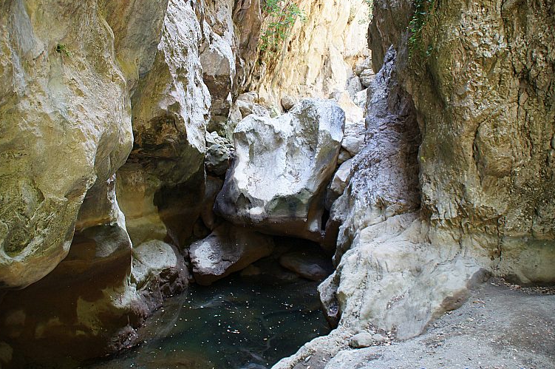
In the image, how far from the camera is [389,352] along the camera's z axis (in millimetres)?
3404

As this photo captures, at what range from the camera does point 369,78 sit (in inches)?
862

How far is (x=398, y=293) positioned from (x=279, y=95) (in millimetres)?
12544

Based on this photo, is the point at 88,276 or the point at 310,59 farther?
the point at 310,59

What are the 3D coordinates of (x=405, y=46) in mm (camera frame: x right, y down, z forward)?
(1670, -1806, 5760)

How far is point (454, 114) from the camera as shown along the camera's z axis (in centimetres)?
436

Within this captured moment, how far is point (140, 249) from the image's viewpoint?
818cm

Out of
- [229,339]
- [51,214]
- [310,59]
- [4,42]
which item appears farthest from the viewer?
[310,59]

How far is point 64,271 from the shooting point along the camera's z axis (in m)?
5.58

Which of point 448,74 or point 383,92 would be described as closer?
point 448,74

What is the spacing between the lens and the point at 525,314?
3.36 metres

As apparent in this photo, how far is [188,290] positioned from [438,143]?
627cm

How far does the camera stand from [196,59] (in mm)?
7943

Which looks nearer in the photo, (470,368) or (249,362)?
(470,368)

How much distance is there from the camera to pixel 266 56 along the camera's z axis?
1458cm

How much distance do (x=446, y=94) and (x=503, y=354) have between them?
8.31ft

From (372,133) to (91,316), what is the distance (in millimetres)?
4750

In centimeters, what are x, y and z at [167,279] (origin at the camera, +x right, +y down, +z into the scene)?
(-211, 182, 838)

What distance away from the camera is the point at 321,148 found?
9133 millimetres

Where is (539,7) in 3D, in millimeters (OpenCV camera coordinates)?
(2335, -1576, 3949)

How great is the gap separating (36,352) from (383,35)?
22.7 ft

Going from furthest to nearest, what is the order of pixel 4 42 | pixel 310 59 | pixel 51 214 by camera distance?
pixel 310 59 > pixel 51 214 > pixel 4 42

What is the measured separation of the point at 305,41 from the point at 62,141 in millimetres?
14661
